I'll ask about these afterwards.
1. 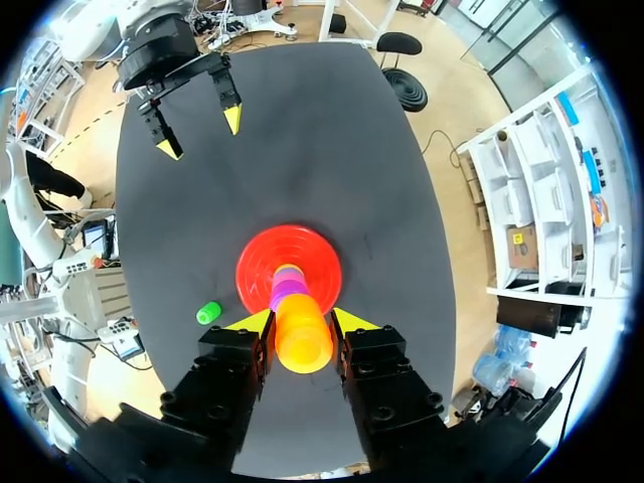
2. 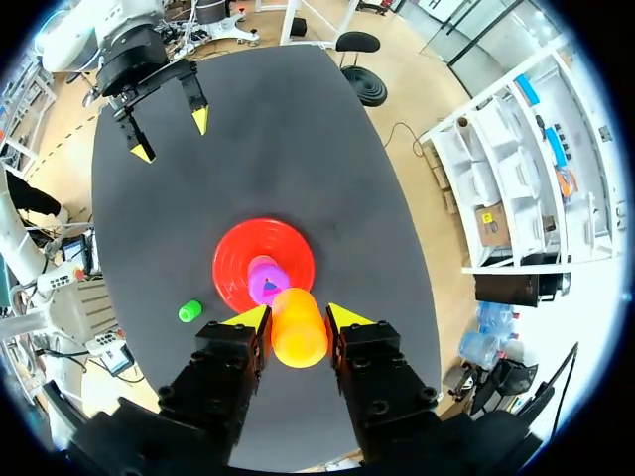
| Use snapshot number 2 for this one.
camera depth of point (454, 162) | 118 cm |
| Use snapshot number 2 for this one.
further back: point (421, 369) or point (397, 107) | Point (397, 107) |
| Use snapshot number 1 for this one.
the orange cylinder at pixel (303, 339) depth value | 11 cm |
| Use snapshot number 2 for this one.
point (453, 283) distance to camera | 126 cm |
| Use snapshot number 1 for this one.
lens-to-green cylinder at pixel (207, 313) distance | 28 cm |
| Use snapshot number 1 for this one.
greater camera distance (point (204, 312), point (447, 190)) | Point (447, 190) |
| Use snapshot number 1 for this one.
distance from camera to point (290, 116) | 36 cm |
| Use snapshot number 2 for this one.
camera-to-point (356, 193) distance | 39 cm |
